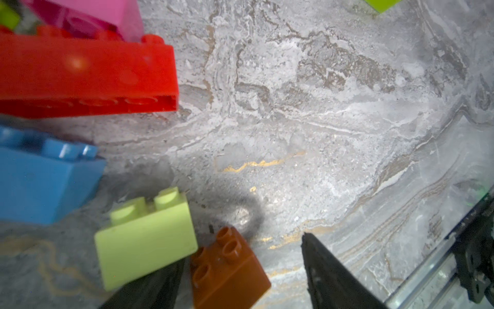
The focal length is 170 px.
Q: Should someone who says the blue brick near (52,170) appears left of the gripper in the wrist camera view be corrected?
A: No.
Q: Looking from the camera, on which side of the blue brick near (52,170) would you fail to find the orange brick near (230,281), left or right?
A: Left.
